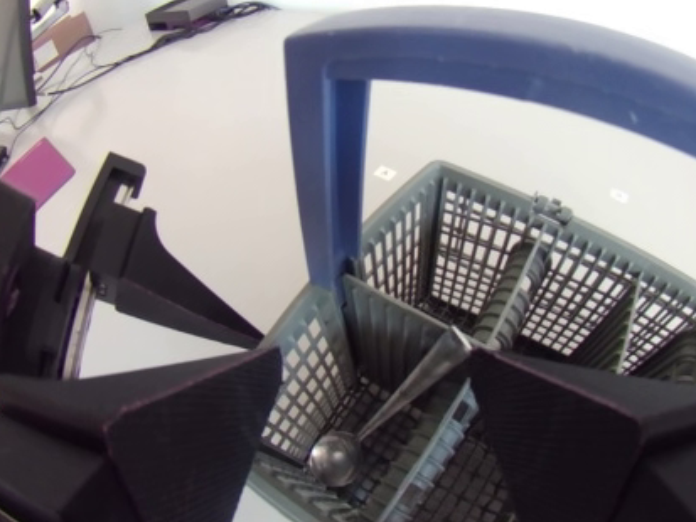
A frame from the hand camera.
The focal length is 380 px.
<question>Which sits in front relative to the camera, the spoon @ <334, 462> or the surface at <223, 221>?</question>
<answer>the spoon @ <334, 462></answer>
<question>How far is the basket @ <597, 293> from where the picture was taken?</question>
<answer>approx. 161 mm</answer>
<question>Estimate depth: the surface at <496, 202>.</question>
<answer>approx. 162 mm</answer>
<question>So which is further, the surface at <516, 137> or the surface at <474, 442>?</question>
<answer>the surface at <516, 137></answer>
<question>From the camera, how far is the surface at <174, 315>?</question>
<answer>approx. 142 mm</answer>
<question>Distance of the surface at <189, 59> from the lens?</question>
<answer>approx. 595 mm</answer>
